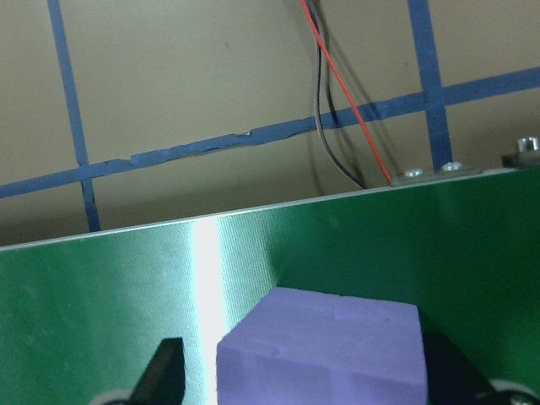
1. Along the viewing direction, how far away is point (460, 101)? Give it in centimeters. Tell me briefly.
About 20.4cm from the camera.
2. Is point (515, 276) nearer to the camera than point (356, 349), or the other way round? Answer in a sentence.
Point (356, 349) is closer.
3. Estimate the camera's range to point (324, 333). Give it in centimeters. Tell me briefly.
Close to 13.4cm.
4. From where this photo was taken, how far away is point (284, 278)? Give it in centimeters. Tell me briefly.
Depth: 17.1cm.
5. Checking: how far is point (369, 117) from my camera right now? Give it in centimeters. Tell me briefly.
Estimated at 21.8cm.
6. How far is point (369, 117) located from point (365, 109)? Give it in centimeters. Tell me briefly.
Roughly 0.5cm in a straight line.
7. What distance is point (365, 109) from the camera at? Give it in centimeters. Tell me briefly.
Around 21.8cm.
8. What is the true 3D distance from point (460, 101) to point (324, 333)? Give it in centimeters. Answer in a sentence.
That's roughly 14.4cm.
